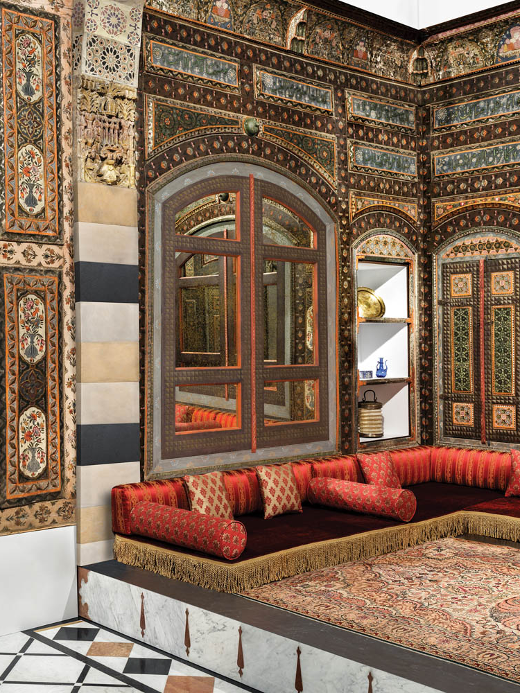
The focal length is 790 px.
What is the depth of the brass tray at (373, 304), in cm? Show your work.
Edges: (368, 287), (368, 318)
Real span ~ 29.5 cm
Span in the image = 318 - 287 = 31 px
Depth = focal length * real span / span in the image = 790 * 29.5 / 31 = 751.8 cm
